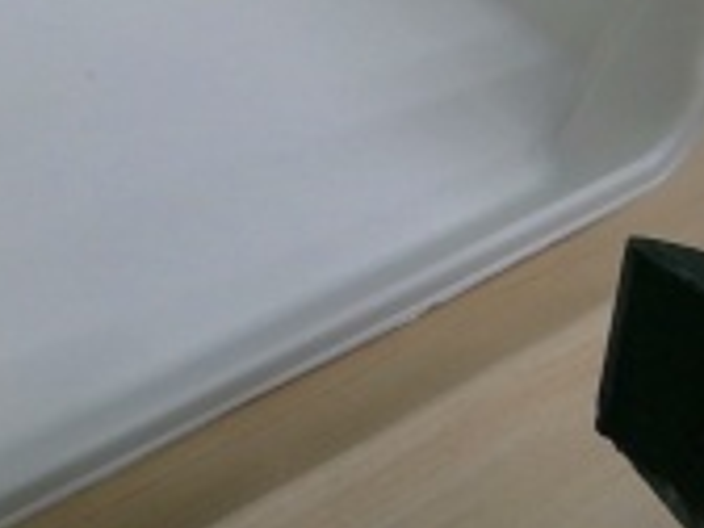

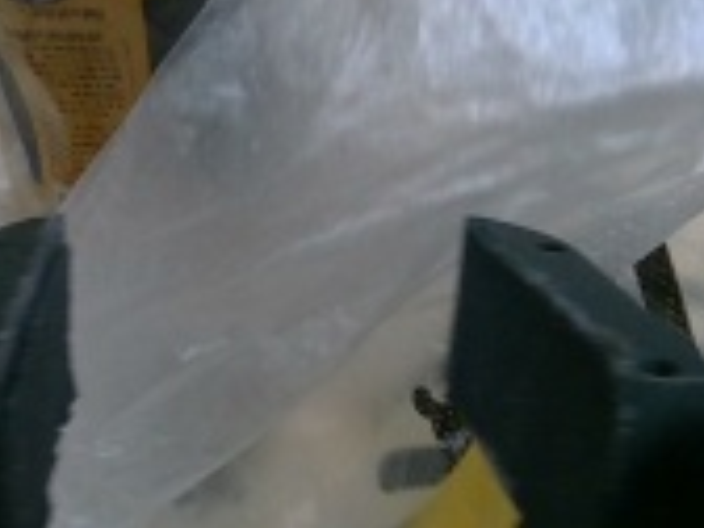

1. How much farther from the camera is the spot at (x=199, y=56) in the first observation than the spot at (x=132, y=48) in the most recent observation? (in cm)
11.4 centimeters
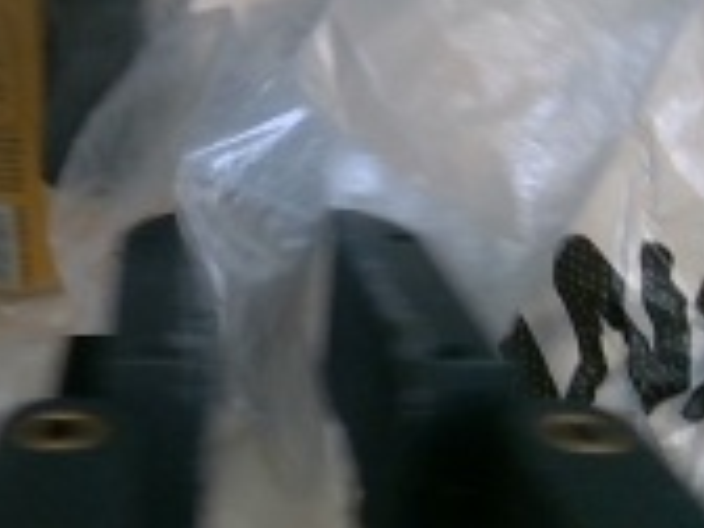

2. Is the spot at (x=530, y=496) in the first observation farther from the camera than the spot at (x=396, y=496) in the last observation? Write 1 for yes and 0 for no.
1
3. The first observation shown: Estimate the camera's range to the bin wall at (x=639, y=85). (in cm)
20.2 centimeters
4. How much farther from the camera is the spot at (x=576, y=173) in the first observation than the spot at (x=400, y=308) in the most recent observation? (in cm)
13.1 centimeters
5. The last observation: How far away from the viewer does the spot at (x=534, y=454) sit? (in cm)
7.4 centimeters
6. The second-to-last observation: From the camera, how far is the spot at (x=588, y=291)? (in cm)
9.1 centimeters
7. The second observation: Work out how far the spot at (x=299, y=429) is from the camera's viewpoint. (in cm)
19.8 centimeters
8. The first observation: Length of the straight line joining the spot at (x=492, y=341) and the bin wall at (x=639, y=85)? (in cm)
6.2 centimeters
